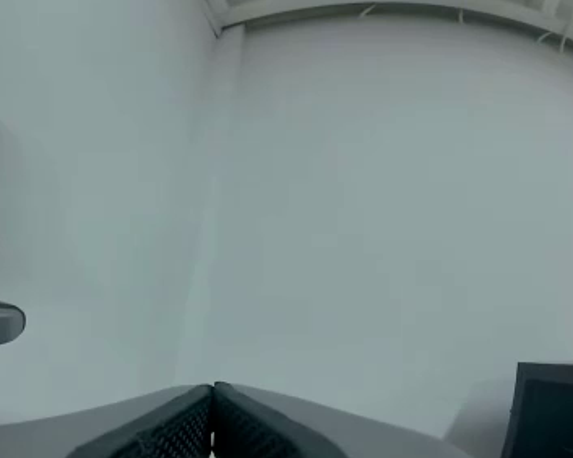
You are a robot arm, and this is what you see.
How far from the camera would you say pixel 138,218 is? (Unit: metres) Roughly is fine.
Its depth is about 0.70 metres.
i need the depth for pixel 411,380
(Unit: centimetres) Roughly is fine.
Looks like 69 centimetres.
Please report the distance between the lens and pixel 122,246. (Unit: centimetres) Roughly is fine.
Estimated at 62 centimetres.
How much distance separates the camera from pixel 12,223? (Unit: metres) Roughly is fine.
It's 0.29 metres away.
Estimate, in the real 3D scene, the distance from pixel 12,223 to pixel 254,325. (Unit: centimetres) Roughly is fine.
My estimate is 75 centimetres.
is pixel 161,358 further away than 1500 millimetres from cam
no
